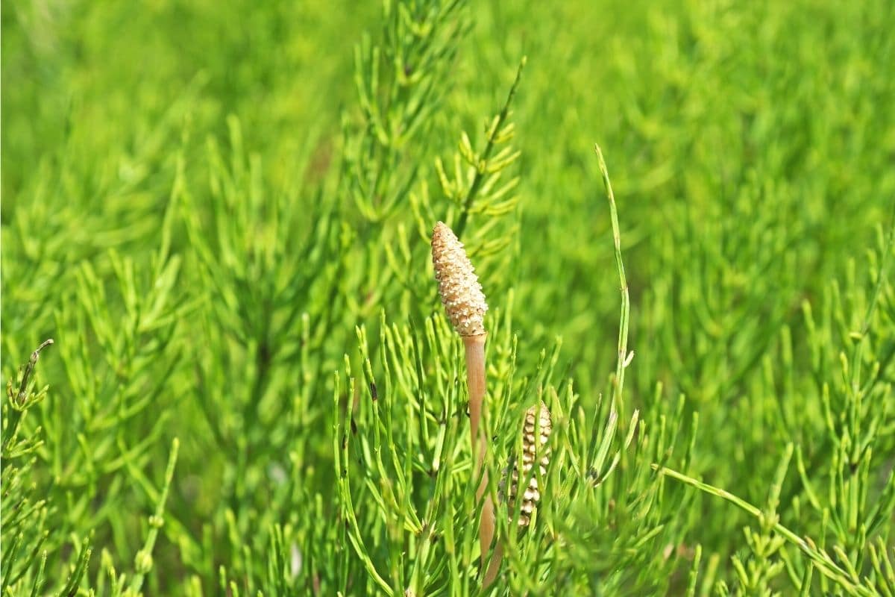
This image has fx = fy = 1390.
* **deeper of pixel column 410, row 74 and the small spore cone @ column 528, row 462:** pixel column 410, row 74
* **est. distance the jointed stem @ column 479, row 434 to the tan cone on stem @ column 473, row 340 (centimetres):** 2.8
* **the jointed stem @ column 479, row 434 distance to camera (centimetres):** 34.6
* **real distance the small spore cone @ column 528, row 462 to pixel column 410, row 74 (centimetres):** 17.7
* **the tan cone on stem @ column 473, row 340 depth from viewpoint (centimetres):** 36.1
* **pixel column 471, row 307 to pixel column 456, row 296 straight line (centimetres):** 0.5
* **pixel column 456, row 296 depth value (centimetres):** 35.8
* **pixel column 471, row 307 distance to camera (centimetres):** 35.7
